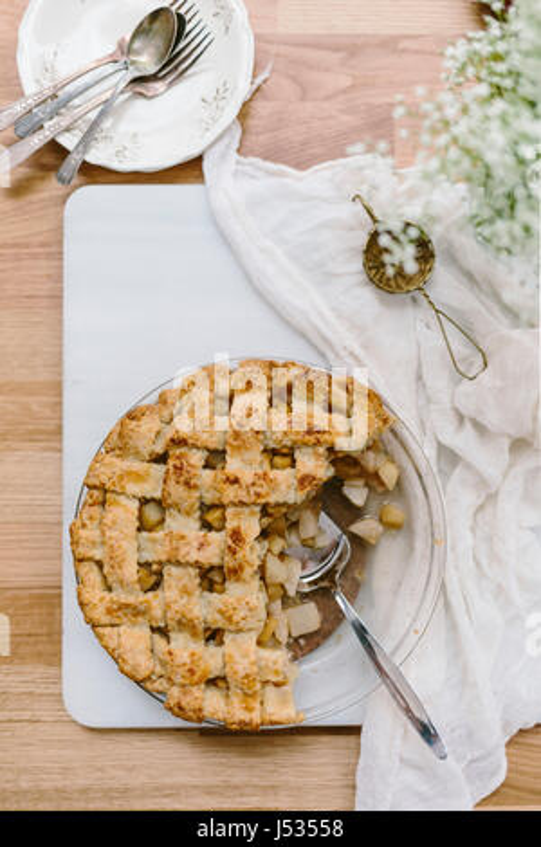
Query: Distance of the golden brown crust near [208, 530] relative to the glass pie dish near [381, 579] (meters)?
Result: 0.128 meters
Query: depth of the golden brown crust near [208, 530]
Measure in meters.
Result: 0.920 meters
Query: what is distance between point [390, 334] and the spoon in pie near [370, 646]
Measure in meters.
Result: 0.215 meters
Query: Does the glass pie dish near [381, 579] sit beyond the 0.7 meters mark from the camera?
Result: yep
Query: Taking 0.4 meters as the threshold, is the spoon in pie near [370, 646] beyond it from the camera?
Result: yep
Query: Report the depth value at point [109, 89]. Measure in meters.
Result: 0.987 meters
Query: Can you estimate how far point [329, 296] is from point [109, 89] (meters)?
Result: 0.215 meters
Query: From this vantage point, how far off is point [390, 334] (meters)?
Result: 0.971 meters
